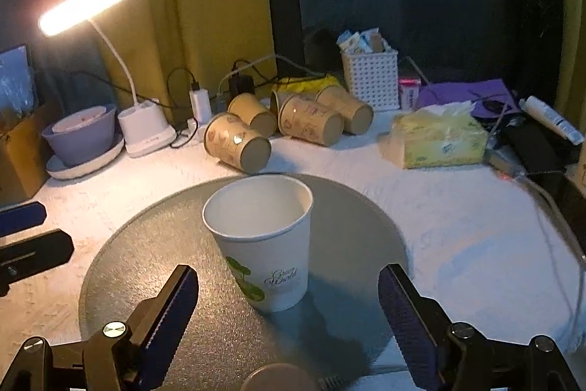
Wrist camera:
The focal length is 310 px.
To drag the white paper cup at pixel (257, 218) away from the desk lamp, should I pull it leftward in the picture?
no

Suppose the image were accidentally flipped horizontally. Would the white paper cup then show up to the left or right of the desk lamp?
left

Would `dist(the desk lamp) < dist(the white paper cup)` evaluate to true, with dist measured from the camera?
no

